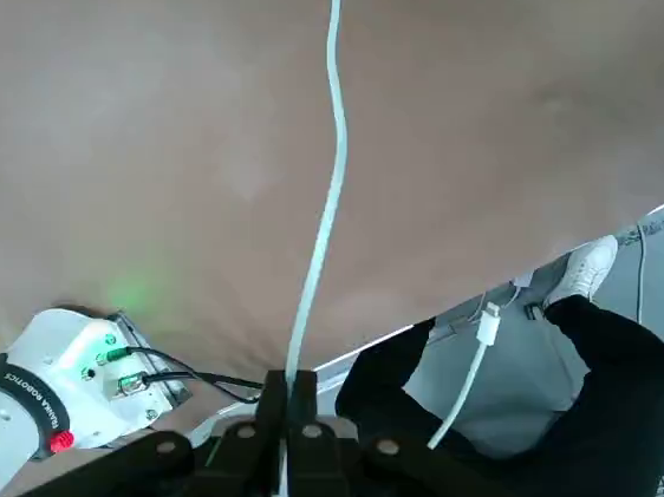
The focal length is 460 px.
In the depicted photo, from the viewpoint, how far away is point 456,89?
44.9 centimetres

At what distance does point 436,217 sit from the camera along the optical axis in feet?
1.650

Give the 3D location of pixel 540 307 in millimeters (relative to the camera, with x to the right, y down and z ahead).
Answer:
(586, 166, 1306)

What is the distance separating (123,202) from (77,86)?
138 mm

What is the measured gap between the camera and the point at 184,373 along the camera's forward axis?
1.931ft

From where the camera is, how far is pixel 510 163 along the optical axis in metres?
0.470

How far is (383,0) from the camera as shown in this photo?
427 millimetres

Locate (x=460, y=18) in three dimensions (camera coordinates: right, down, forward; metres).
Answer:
(0.118, -0.213, 0.424)

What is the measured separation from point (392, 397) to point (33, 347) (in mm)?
685

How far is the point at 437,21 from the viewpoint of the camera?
428 millimetres

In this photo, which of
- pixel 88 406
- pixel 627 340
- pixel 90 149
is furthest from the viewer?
pixel 627 340

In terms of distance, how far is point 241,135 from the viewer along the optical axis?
19.52 inches

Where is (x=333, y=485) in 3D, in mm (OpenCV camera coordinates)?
(0, 43, 82)

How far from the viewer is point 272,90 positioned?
1.550ft

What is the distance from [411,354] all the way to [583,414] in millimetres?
364

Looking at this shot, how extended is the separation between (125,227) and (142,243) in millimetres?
28

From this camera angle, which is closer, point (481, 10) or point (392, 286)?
point (481, 10)

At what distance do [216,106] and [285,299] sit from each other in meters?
0.241

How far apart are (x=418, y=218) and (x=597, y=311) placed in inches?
31.48

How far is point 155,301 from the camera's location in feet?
1.971

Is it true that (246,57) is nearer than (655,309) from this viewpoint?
Yes

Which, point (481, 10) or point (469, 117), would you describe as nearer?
point (481, 10)

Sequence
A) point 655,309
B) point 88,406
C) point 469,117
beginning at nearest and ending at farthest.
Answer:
point 469,117
point 88,406
point 655,309
